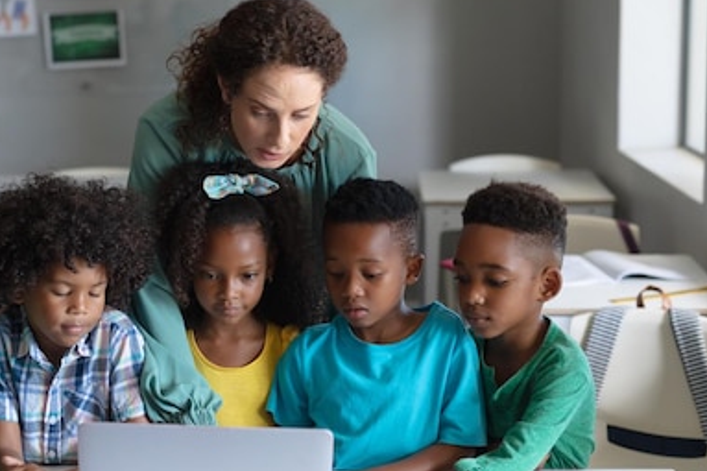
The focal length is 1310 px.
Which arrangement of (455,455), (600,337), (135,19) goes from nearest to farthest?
(455,455), (600,337), (135,19)

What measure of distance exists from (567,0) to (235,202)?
3206 millimetres

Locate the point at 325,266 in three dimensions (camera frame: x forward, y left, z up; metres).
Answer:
(2.11, 0.04, -0.05)

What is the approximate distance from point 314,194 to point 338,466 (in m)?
0.48

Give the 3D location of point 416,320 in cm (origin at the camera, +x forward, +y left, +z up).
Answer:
(206, -10, -13)

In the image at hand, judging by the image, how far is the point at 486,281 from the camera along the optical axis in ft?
6.83

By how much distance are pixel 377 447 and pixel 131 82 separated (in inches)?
133

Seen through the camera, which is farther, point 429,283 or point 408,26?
point 408,26

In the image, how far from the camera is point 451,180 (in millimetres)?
4454

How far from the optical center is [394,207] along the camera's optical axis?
6.77 ft

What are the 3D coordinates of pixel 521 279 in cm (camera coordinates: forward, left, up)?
(209, -26, -7)

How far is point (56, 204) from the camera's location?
78.4 inches

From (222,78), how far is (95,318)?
442mm

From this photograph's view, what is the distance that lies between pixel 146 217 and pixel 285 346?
0.31 meters

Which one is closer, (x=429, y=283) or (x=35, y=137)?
(x=429, y=283)

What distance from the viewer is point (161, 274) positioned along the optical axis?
2.16 m

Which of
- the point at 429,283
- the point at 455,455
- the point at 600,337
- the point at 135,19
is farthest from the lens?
the point at 135,19

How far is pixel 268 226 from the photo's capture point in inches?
84.5

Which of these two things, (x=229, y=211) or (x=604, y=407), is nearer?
(x=229, y=211)

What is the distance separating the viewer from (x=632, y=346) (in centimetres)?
268

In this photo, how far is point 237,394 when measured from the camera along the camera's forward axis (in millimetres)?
2113

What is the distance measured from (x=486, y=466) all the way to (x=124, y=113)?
11.7 feet

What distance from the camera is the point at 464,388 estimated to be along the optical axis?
1.99m
